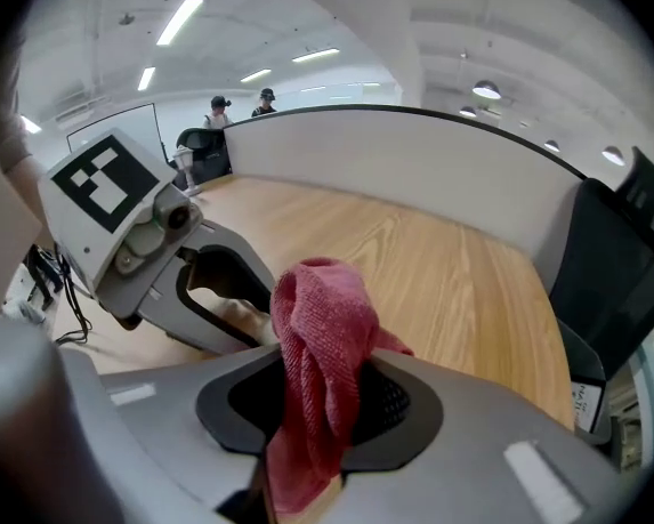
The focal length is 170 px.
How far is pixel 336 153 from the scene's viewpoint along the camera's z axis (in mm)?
478

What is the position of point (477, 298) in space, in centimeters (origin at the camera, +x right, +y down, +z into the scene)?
(22.2, 5.4, 20.4)

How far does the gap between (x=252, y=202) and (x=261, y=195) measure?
53 mm

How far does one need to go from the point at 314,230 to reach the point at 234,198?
0.35 meters

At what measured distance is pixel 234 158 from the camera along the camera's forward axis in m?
0.71

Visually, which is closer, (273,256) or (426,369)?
(426,369)

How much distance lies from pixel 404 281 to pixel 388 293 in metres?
0.04

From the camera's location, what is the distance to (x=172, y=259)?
0.350 ft

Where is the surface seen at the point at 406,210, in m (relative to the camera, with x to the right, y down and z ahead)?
(0.210, -0.135, 0.421)

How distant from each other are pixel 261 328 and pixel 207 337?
0.08 meters

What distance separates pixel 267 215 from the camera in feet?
1.30

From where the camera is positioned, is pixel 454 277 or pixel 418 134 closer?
pixel 454 277

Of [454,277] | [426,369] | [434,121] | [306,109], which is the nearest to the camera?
[426,369]

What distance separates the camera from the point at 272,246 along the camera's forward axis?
0.30 m

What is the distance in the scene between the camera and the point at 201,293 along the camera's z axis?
0.22 m

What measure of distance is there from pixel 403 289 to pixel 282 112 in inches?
26.41

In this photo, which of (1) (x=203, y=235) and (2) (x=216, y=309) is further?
(2) (x=216, y=309)

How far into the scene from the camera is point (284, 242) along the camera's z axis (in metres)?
0.31

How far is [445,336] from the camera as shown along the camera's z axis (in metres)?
0.17

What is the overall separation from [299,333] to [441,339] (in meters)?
0.17

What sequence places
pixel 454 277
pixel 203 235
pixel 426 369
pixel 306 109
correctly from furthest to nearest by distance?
pixel 306 109
pixel 454 277
pixel 203 235
pixel 426 369

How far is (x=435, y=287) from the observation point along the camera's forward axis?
8.81 inches

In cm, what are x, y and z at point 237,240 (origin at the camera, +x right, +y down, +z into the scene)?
(-9.0, -2.2, 16.3)
